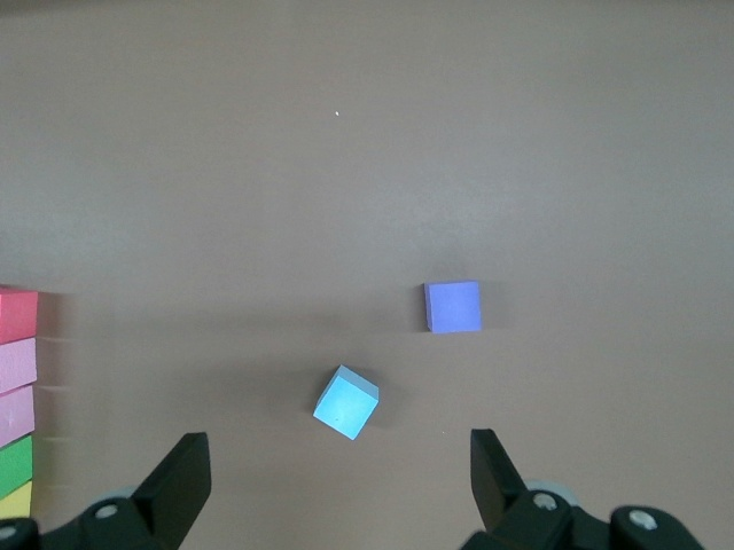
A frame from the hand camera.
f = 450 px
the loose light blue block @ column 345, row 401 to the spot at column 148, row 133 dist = 44 centimetres
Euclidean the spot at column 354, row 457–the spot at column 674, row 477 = 44 centimetres
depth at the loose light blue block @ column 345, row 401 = 54 centimetres
